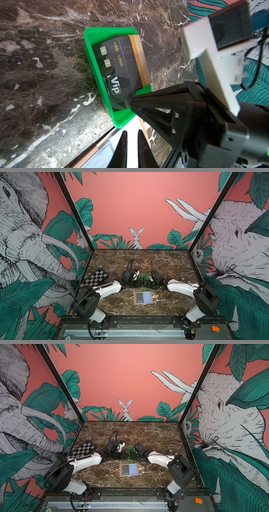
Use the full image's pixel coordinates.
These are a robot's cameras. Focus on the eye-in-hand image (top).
How do I reposition the tool tip sideways and up or down so it's aimed at the card holder near (93, 151)?
Answer:
5.8 cm to the left and 6.7 cm down, then it's aligned.
how far away is the card holder near (93, 151) from the camera in this shot
Answer:
The card holder near (93, 151) sits about 14.4 cm away.
